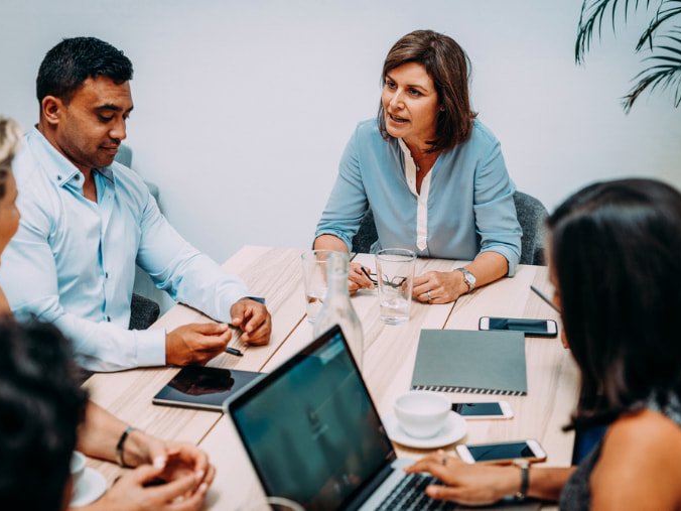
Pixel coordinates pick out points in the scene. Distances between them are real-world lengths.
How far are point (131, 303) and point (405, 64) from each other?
1183mm

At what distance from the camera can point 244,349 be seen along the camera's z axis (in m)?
1.58

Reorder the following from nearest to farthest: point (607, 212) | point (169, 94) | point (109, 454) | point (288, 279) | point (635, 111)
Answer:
point (607, 212)
point (109, 454)
point (288, 279)
point (635, 111)
point (169, 94)

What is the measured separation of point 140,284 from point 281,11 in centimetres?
148

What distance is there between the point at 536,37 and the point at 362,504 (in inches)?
91.3

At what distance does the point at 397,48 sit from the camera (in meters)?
2.13

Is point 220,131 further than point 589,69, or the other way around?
point 220,131

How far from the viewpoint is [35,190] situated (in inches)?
68.9

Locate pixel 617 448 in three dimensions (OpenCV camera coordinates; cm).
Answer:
(34, 24, 83)

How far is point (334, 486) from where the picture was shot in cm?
101

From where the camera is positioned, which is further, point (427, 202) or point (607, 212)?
point (427, 202)

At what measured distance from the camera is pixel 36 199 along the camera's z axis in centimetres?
173

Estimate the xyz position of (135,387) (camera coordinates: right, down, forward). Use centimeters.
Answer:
(-42, 27, 142)

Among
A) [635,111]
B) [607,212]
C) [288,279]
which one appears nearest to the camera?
[607,212]

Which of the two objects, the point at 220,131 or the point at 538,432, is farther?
the point at 220,131

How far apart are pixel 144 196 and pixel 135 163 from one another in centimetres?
144

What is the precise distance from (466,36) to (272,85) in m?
0.91

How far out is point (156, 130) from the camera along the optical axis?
11.0 feet

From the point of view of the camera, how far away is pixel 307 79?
10.3ft

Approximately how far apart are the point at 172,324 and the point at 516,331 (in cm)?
84

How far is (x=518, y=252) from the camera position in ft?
6.80

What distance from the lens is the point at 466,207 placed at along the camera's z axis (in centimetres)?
221

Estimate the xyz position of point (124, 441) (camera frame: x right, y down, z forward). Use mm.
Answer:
(-367, 317, 1165)
